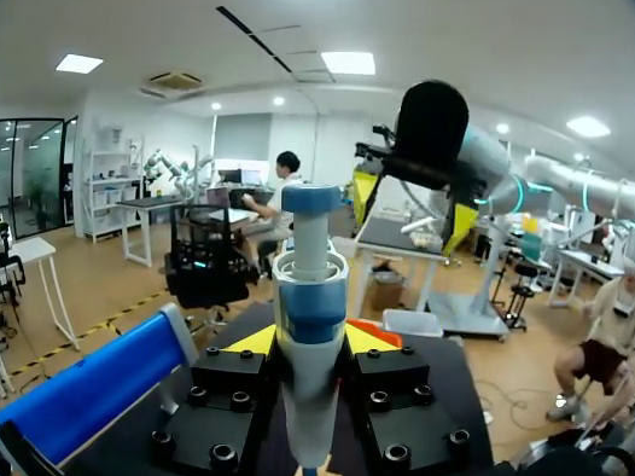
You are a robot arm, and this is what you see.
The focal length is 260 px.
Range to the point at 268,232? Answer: 258.3 centimetres.
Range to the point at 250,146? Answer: 564.4 centimetres.
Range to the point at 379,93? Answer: 333.5 centimetres.
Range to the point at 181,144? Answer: 498.9 centimetres.
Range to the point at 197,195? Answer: 268.3 centimetres.
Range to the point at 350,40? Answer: 202.7 centimetres.
